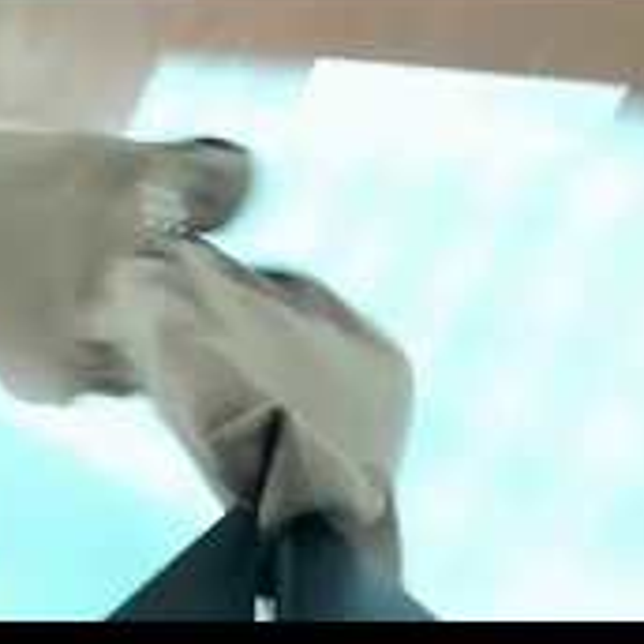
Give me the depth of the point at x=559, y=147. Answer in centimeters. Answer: Around 61.7 centimeters.
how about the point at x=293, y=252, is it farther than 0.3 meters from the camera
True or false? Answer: True
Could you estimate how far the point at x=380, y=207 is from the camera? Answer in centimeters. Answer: Somewhere near 67.6 centimeters.
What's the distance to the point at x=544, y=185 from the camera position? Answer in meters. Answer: 0.613 meters or so.
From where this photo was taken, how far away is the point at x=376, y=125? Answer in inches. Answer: 27.8 inches from the camera.
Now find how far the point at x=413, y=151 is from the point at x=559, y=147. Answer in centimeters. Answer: Approximately 11.4 centimeters.
